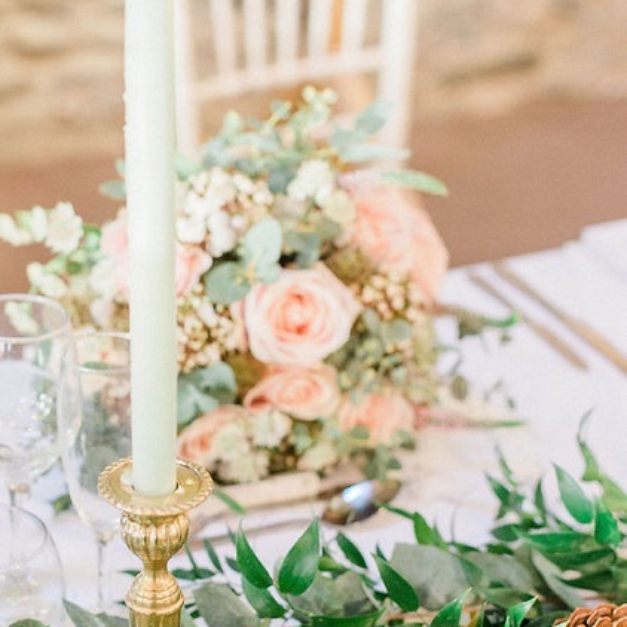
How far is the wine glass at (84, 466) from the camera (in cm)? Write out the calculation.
Edge pixels: (103, 331), (101, 608)
Actual size ~ 20.9 cm
Apparent size = sqrt((103 - 101)**2 + (608 - 331)**2) = 277 px
Focal length ~ 1310 px
Depth = focal length * actual size / apparent size = 1310 * 20.9 / 277 = 98.8 cm
